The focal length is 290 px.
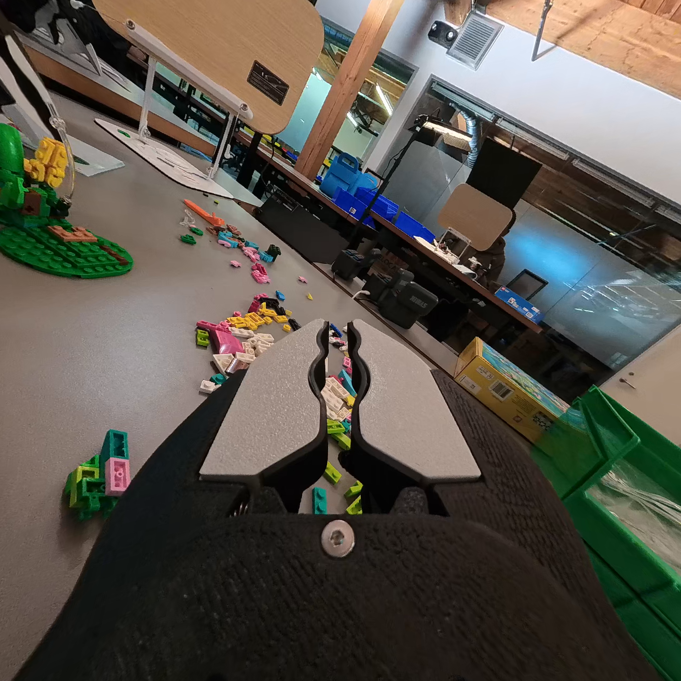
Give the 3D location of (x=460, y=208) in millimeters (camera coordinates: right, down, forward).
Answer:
(656, -720, 1562)

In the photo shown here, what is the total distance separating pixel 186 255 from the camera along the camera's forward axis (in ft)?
1.06

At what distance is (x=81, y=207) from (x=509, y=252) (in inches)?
158.20

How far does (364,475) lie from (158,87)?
11.202ft

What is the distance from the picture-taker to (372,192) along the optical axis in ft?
7.01

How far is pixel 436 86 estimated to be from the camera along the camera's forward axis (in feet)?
11.26

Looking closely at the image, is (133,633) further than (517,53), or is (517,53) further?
(517,53)

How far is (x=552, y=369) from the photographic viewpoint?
11.325ft

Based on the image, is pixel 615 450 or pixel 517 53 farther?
pixel 517 53

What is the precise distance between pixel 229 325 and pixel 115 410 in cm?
12.2

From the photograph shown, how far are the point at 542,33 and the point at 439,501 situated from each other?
15.210 feet

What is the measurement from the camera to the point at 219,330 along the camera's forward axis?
238 millimetres

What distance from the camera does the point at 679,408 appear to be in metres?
3.00

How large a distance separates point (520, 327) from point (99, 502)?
6.367ft

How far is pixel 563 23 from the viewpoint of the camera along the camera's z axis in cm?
276.5

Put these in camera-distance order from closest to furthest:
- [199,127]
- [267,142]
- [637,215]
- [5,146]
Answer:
[5,146] < [199,127] < [637,215] < [267,142]

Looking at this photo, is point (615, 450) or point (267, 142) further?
point (267, 142)

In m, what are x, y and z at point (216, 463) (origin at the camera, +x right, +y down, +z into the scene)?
(-0.029, 0.029, 0.067)

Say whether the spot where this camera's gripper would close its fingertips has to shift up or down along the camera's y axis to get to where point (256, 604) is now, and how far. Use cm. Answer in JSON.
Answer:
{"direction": "down", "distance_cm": 4.7}

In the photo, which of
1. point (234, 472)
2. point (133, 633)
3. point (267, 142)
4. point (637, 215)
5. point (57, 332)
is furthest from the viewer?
point (267, 142)

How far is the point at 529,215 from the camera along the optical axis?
3.31 m

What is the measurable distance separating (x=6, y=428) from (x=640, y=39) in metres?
4.65

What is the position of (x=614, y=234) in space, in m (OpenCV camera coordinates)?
(2.894, -1.124, 3.022)

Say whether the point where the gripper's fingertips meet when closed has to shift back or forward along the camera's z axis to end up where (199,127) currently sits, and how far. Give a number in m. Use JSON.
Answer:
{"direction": "forward", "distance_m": 2.056}

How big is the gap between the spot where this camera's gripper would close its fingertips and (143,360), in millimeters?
133

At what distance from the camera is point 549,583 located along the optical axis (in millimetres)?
46

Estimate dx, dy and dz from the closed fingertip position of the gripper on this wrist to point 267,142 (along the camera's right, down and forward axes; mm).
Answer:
(-964, -2609, 3636)
